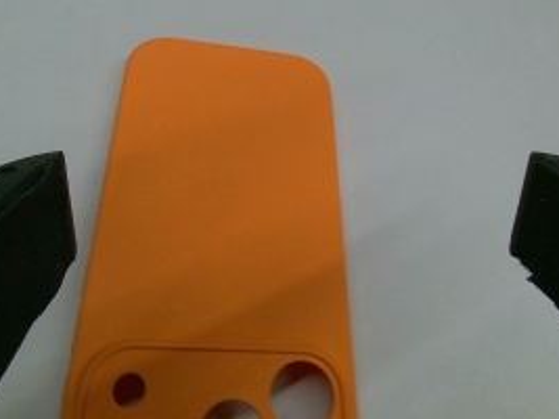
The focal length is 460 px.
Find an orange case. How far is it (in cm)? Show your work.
Pixel: (216, 294)
Edges: (97, 229), (340, 229)
Apparent size = 340 - 97 = 243 px
True size ~ 7.4 cm
Distance from the camera = focal length * true size / apparent size = 460 * 7.4 / 243 = 14.0 cm
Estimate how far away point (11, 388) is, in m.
0.12
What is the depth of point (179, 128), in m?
0.15
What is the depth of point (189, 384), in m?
0.12
